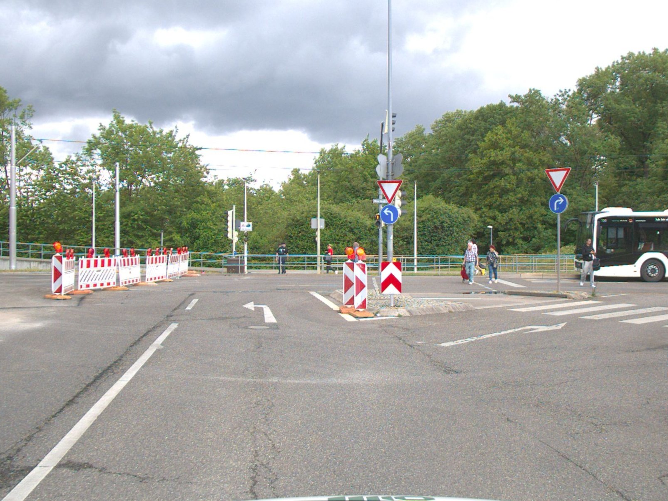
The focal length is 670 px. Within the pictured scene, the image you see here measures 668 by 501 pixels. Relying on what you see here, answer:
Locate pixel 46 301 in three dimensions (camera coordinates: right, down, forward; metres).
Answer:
(-7.83, 1.31, 18.48)

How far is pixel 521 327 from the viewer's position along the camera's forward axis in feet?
44.6

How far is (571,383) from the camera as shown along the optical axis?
26.7 ft

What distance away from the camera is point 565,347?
11005mm

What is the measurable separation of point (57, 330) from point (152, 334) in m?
1.81

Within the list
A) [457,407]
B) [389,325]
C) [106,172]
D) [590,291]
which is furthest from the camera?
[106,172]

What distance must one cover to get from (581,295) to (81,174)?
40527 mm

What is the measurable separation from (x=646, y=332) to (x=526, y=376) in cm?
590

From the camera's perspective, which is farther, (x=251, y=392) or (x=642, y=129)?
(x=642, y=129)

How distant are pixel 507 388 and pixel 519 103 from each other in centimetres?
7475

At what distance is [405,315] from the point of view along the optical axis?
15801 mm

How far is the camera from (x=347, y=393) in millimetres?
7352

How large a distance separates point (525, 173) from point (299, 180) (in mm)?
25951

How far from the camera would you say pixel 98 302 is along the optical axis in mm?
18384

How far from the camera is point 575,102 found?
70.3 metres

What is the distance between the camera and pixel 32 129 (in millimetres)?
51723

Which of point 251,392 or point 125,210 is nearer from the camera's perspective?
point 251,392

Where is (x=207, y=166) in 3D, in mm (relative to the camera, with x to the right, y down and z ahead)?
(-9818, -6199, 52480)

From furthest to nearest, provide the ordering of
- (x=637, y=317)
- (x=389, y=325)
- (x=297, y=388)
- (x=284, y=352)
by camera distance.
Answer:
(x=637, y=317) → (x=389, y=325) → (x=284, y=352) → (x=297, y=388)

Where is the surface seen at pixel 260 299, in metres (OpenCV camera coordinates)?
(-2.14, 1.36, 19.75)

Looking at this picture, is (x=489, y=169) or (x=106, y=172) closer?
(x=106, y=172)

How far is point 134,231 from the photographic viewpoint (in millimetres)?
49713

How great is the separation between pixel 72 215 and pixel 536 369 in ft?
151
